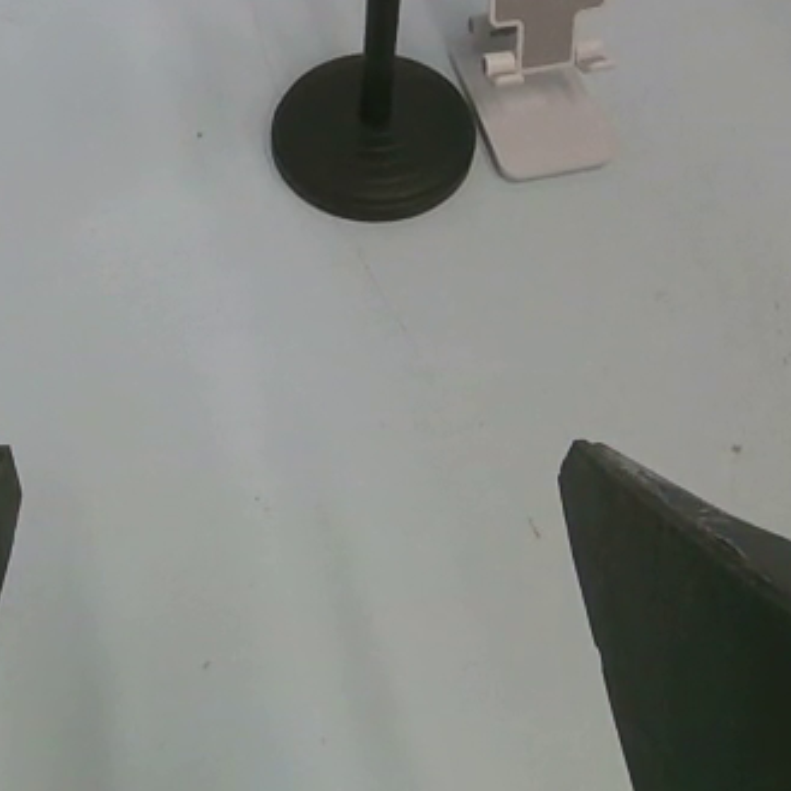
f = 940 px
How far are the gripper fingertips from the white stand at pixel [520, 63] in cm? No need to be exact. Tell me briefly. 40 cm in a straight line.
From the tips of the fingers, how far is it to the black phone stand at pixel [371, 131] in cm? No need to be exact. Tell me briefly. Roughly 38 cm.
